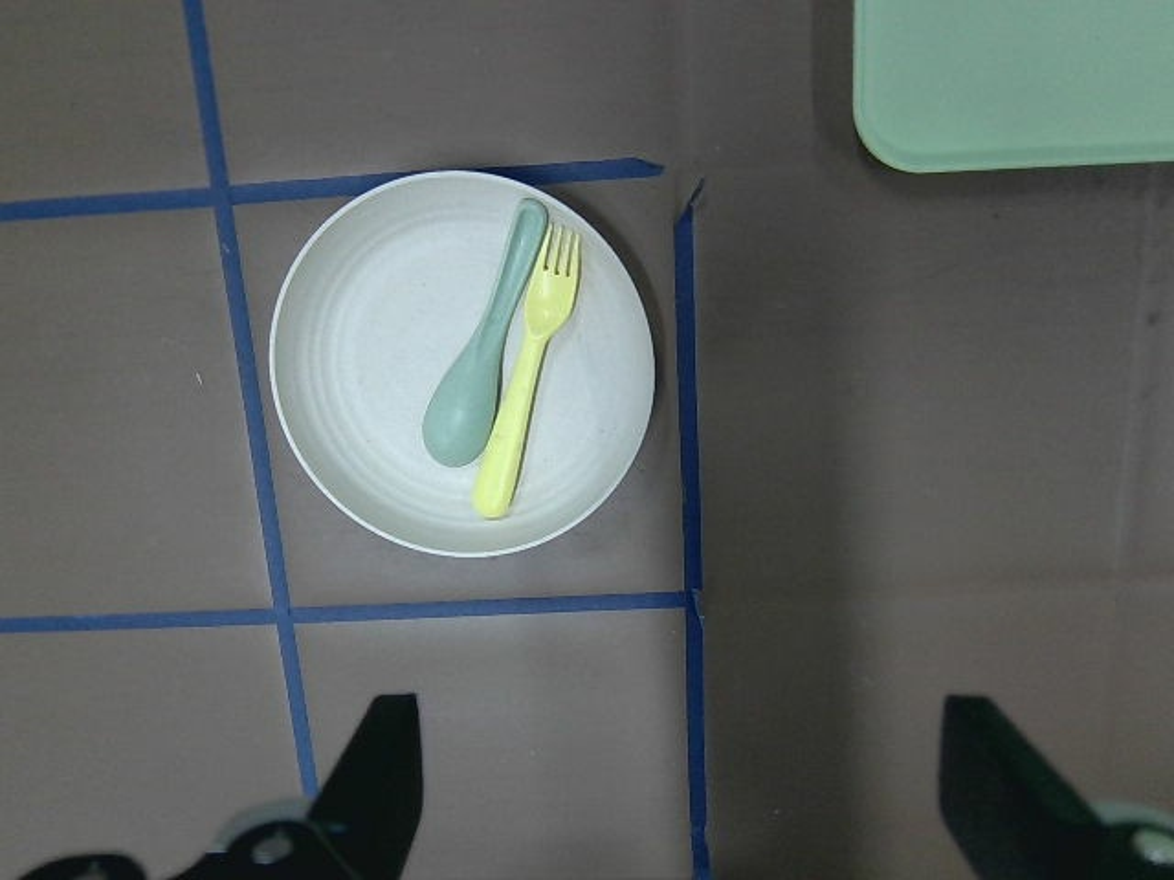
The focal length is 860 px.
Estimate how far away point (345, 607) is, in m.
0.505
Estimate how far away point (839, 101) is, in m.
0.424
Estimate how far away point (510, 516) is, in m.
0.485
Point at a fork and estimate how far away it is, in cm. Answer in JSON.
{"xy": [521, 389], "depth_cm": 45.4}
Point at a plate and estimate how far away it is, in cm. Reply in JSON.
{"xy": [358, 396], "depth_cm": 47.0}
